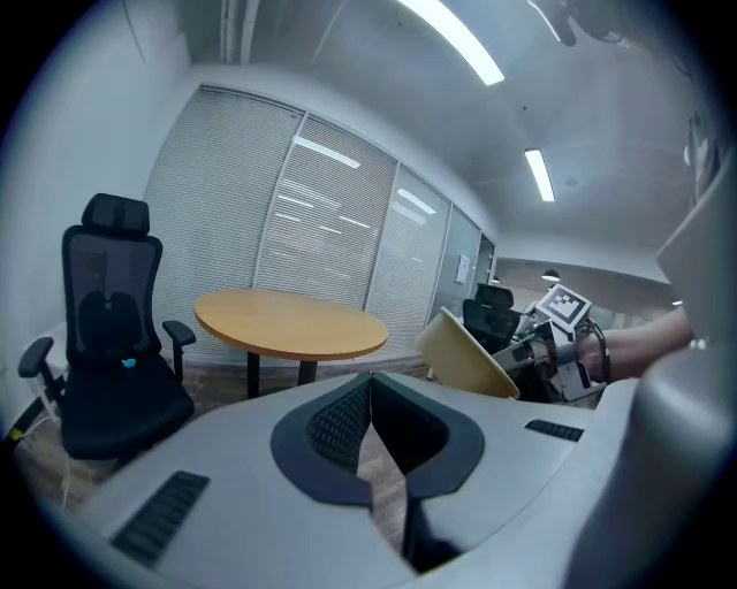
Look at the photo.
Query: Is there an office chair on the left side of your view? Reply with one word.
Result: Yes
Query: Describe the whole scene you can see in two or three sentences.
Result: I'm in an office-like room with glass partitions fitted with blinds, a round-edged wooden table and black mesh chairs. My dark gripper fingers are in the foreground, and on the right a person's arm is near a device with a black-and-white square marker, next to a pale yellow object. Long bright lights are fixed to the ceiling.
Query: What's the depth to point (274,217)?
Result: The depth is 4.4 feet.
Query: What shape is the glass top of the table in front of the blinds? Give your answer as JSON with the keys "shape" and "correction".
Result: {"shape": "rounded", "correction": "The table top looks like wood, not glass."}
